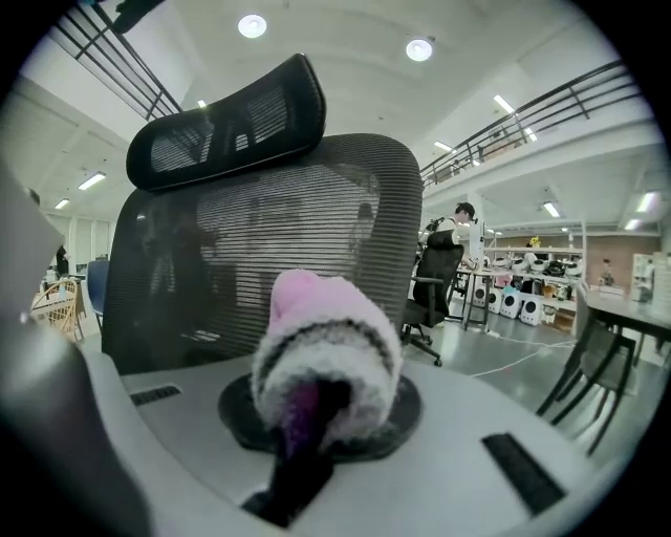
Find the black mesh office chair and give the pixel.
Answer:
(263, 253)

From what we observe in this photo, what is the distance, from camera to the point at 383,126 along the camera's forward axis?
434.5 cm

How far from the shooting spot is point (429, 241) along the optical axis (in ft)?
4.484

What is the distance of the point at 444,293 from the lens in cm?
104.9
